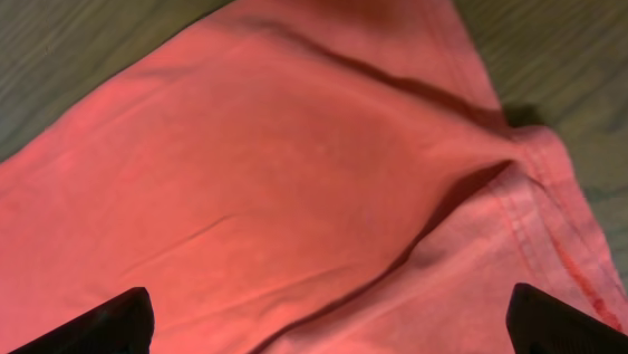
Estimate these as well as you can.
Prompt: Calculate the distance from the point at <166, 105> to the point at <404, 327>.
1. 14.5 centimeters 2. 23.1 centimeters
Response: 2

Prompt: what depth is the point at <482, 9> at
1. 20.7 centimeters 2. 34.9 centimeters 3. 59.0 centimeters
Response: 1

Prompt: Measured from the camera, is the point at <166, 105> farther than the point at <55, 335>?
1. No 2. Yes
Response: 2

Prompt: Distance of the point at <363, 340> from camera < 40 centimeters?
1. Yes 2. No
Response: 1

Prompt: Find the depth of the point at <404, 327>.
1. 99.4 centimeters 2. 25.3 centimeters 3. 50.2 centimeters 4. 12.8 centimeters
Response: 2

